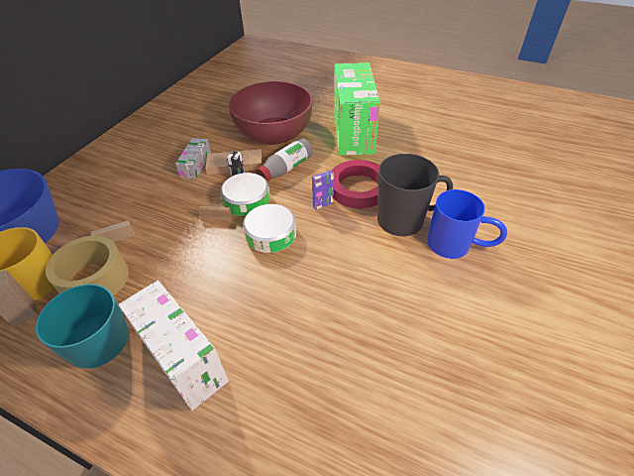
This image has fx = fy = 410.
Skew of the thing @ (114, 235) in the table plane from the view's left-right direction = 25°
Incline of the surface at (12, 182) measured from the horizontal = 79°
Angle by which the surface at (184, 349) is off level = 0°
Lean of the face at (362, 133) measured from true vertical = 0°
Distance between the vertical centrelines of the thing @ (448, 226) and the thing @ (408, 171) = 9 centimeters
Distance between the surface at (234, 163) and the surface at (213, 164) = 7 centimeters
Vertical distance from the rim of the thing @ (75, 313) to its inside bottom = 6 centimeters
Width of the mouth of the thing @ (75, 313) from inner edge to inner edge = 9 centimeters
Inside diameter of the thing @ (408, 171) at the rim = 9 centimeters
